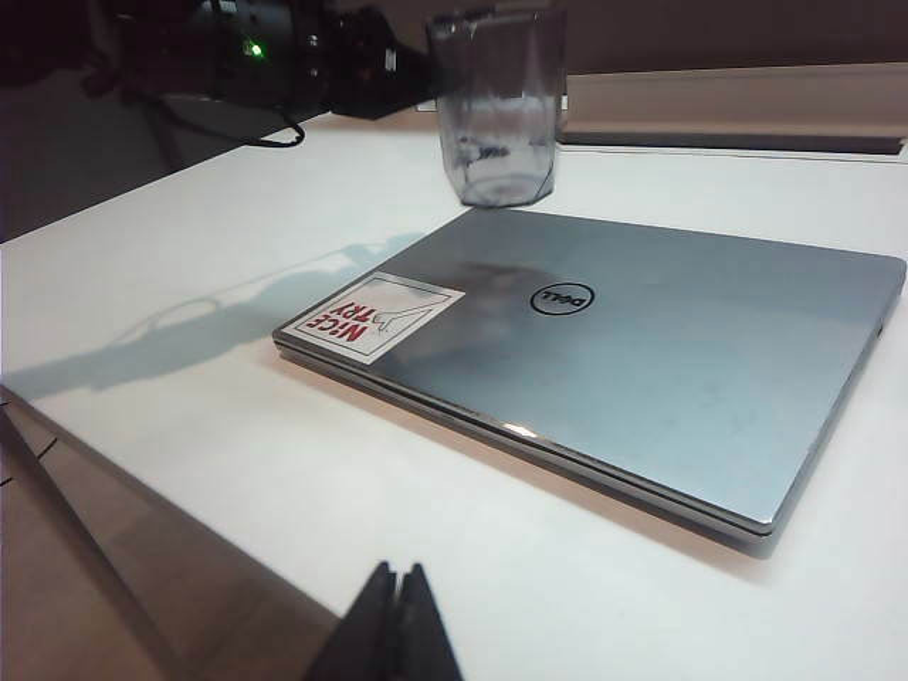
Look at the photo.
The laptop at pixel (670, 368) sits 32.3 cm from the camera.
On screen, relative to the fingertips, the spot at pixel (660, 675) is lower.
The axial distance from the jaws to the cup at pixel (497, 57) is 31.4 cm.
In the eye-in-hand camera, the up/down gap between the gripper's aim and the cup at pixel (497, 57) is 2.9 cm up.
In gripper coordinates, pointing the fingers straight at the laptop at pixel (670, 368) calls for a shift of 10.9 cm right and 10.0 cm down.
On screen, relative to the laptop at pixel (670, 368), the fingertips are lower.
